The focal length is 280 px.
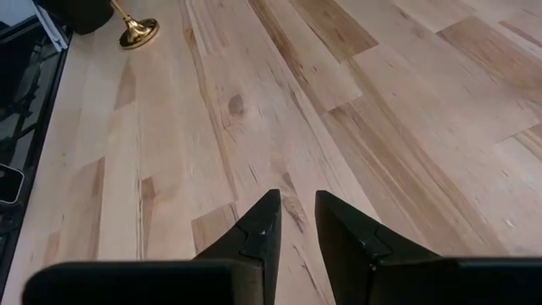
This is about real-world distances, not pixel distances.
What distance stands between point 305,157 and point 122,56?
0.355 m

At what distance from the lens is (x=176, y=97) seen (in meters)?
0.320

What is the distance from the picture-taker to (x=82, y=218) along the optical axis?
26.2cm

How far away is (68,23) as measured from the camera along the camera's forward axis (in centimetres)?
49.3

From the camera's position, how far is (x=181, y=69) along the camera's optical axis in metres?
0.348

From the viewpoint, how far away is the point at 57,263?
0.242m

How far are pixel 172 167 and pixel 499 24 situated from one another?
322 millimetres

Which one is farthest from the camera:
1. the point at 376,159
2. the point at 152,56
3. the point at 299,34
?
the point at 152,56

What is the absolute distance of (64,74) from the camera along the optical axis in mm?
437

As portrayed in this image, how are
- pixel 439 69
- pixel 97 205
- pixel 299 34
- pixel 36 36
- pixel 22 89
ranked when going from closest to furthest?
1. pixel 439 69
2. pixel 97 205
3. pixel 299 34
4. pixel 22 89
5. pixel 36 36

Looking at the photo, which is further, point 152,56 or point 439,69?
point 152,56

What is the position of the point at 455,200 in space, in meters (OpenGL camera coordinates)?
(0.115, -0.029, -0.175)

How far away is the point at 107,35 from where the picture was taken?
1.549 feet

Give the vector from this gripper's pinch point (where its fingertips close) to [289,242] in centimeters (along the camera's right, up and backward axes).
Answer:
(-0.2, -4.3, -8.3)

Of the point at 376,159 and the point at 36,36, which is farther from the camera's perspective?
the point at 36,36

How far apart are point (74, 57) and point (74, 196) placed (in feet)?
1.009

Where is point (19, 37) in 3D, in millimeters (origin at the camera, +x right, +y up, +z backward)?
(-527, 241, -557)

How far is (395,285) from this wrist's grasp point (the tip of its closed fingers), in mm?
60

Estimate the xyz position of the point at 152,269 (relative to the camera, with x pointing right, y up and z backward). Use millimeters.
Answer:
(-16, -14, -34)

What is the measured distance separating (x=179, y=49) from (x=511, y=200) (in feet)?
1.277

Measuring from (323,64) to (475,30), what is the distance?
136 mm

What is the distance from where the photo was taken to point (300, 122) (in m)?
0.246

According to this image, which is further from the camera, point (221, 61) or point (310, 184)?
point (221, 61)

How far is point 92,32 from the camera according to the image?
498mm

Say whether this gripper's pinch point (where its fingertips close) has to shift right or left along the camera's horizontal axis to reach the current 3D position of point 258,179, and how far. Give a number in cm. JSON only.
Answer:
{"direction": "left", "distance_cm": 2.5}

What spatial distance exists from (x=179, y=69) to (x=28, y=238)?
24.2 centimetres

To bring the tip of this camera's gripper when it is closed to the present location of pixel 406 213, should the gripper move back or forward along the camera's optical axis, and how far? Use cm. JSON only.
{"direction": "forward", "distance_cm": 7.1}
